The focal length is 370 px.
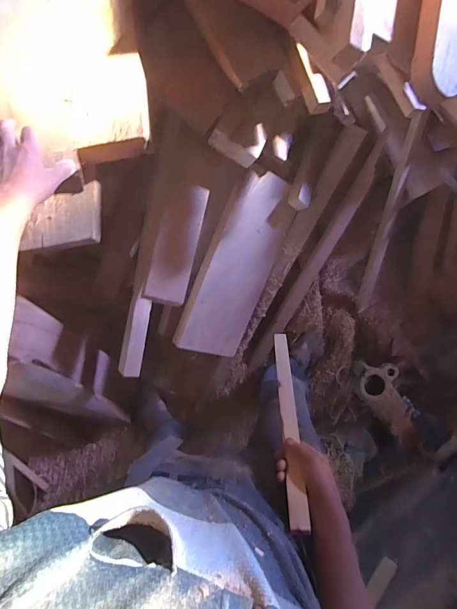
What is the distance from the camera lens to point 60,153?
60.6 centimetres

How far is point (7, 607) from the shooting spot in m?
0.202

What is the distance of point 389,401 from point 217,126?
800mm

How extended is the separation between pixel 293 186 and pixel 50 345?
77.1 cm

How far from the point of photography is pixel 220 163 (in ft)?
3.009

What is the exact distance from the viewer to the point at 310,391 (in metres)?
1.286

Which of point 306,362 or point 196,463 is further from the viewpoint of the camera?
point 306,362

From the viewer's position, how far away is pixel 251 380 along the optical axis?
1.285 metres

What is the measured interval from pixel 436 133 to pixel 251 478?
1.140 meters

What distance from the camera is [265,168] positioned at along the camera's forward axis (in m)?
0.982

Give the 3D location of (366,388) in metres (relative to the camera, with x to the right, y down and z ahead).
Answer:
(0.347, 0.212, 0.935)

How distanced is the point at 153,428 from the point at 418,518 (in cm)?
86.5

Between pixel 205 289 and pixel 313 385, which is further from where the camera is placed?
pixel 313 385

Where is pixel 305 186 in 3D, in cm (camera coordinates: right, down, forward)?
(21.4, -33.0, 103.2)

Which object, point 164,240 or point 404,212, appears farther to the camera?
point 404,212

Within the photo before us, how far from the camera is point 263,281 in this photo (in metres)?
1.104

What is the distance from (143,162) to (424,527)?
104.6cm

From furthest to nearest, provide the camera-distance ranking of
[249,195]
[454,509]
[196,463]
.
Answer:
[249,195] → [454,509] → [196,463]

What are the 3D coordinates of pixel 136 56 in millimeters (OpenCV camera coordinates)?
(-179, -484, 723)

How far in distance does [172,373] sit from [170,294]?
537 millimetres

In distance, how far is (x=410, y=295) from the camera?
4.504 feet

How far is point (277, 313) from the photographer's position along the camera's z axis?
47.84 inches

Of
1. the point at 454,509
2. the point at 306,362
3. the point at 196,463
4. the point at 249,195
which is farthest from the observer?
the point at 306,362
